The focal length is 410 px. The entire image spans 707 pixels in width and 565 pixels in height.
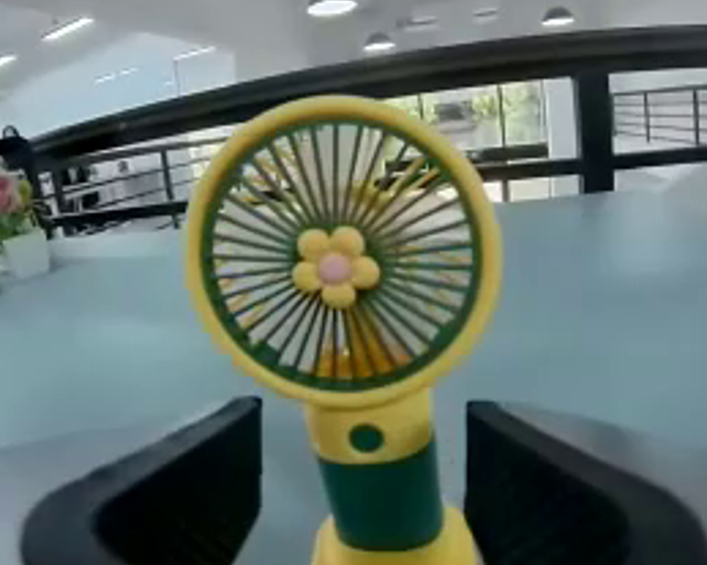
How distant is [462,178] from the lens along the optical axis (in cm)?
8.6

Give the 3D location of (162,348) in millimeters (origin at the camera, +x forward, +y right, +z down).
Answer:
(339, -161, 59)

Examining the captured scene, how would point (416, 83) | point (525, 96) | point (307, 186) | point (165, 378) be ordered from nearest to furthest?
point (307, 186), point (165, 378), point (416, 83), point (525, 96)

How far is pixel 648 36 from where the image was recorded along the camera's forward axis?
0.531m

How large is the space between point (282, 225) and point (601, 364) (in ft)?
0.760

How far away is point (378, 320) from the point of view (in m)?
0.094

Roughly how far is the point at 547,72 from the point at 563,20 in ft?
19.783

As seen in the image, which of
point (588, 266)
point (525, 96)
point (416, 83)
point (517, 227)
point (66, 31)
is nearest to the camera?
point (588, 266)

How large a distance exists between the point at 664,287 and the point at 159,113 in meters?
0.907

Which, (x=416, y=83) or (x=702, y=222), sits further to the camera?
(x=416, y=83)

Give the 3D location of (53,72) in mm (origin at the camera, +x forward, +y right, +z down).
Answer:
(5128, -4842, -3104)

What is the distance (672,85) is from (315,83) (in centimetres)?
549.3

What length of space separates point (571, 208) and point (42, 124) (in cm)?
756.3

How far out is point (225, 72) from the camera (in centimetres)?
495.7

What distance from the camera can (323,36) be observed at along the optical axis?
5762mm

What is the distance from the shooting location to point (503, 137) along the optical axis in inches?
251.60

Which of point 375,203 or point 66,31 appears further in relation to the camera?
point 66,31

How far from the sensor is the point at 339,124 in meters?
0.085

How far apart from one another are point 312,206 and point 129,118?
0.927 m

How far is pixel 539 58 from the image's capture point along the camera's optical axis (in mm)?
583

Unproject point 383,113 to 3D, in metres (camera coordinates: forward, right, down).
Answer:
(0.084, 0.007, -0.037)

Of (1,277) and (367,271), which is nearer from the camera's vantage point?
(367,271)

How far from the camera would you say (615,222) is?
1.519ft
